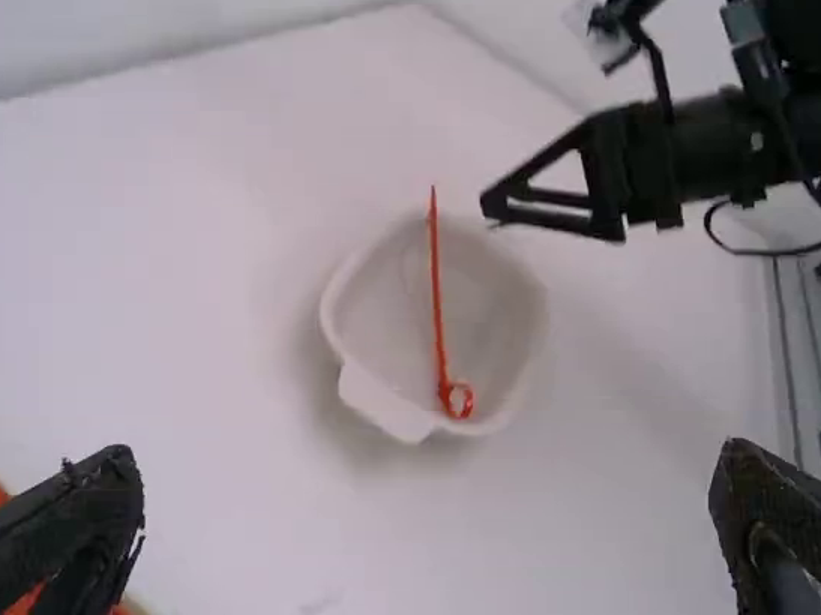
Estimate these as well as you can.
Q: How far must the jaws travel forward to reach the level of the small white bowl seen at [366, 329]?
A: 0.277 m
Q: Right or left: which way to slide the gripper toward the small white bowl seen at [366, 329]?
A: Left
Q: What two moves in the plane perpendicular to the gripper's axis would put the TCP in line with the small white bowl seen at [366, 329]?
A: Left by 0.042 m, down by 0.151 m
